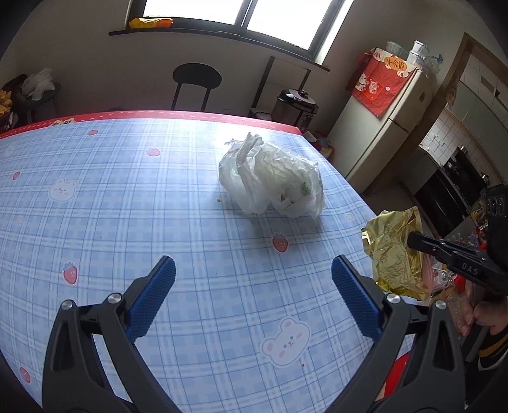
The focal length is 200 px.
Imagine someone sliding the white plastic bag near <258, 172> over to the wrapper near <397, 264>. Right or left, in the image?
right

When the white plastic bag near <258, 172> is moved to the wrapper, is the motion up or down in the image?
down

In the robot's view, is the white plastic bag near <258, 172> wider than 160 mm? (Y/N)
N

